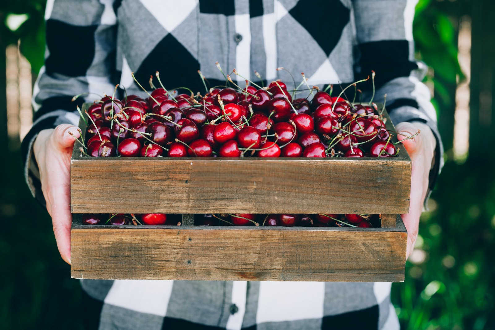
Input: Figure out the length of the wooden slat at (239, 253).
Output: Approx. 34.5 cm.
Input: Okay, and how long is the pile of cherries at (235, 126)?
Output: Approx. 33.2 cm.
Input: Distance of the wooden crate at (241, 184) from the lens?
Output: Approx. 70.7 cm.
Input: How long is the wooden crate at (241, 184) please?
Output: Approx. 34.2 cm.
Input: What's the range from the camera to the wooden slat at (239, 253)?
Output: Approx. 72.8 cm.
